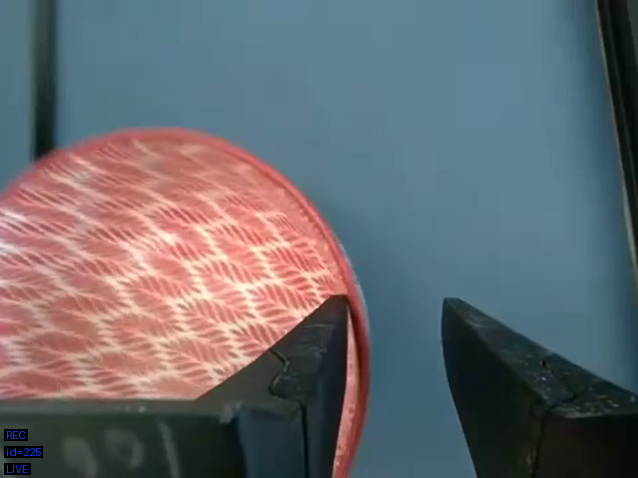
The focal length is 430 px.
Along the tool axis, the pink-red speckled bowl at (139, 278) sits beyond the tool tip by 0.04 m.
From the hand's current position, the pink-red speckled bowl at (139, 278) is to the left.
